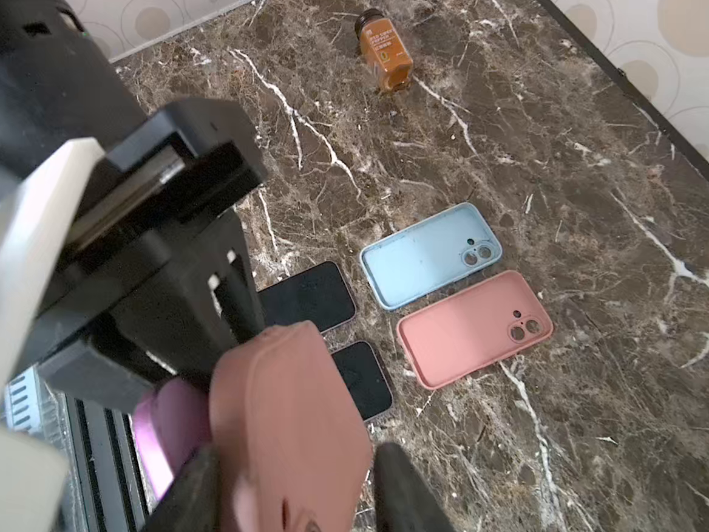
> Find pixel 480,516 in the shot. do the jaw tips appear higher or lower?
In the shot, the jaw tips appear higher than pixel 480,516.
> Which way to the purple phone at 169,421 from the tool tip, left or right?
Left, judging by the image.
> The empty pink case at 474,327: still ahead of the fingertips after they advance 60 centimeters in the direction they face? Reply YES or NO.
NO
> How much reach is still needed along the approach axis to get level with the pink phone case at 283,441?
About 7 millimeters.
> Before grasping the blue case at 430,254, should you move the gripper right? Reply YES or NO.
YES
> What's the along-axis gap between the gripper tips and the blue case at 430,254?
Looks like 347 millimeters.
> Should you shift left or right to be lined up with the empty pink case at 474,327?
Right, as far as I can tell.
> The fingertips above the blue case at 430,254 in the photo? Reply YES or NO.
NO.
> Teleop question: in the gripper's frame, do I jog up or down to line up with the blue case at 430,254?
In the end effector's frame, pointing straight at the blue case at 430,254 requires the gripper to move down.
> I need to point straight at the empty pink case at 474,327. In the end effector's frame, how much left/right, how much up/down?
It's 193 millimeters to the right and 193 millimeters down.
